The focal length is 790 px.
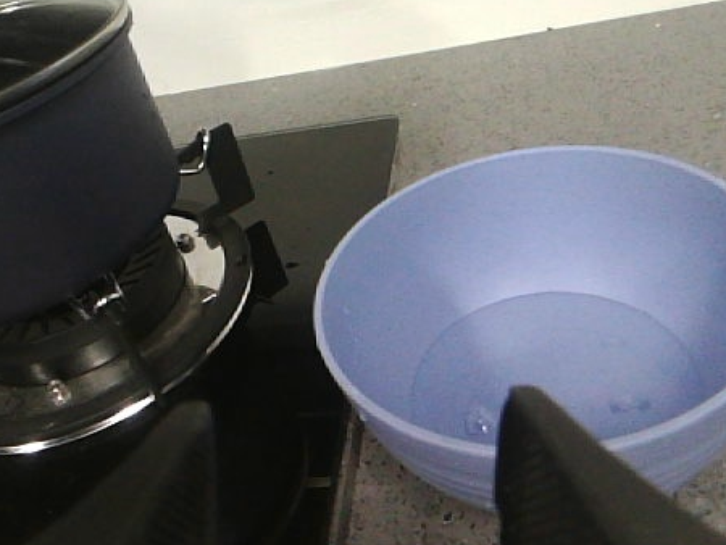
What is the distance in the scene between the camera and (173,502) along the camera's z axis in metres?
0.09

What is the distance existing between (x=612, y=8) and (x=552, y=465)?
21.29 inches

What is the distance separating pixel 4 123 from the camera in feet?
0.86

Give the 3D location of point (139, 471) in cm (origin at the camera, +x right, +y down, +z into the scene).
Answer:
(-2.5, 2.3, 9.1)

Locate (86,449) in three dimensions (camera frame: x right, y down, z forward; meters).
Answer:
(-0.117, 0.075, 0.339)

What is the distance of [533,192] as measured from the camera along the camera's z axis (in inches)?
12.65

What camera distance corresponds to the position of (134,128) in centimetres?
30.6

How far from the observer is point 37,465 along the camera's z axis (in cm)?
33.8

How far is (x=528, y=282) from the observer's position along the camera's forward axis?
337 millimetres

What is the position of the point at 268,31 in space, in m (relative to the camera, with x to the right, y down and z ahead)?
(-0.071, -0.182, 0.588)

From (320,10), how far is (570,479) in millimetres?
536

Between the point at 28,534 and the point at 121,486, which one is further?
the point at 28,534

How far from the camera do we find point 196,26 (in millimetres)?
588

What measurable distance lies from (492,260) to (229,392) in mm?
128

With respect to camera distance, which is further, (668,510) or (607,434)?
(607,434)

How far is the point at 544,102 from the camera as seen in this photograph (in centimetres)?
48.7

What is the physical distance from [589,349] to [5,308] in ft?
0.73

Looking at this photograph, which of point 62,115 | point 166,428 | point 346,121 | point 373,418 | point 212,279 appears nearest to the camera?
point 166,428

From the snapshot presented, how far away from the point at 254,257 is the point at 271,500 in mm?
154

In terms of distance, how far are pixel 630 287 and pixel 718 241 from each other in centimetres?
5.1

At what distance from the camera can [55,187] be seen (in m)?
0.28

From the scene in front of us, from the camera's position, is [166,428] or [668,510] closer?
[668,510]

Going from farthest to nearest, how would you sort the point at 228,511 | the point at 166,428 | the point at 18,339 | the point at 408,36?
the point at 408,36
the point at 18,339
the point at 228,511
the point at 166,428
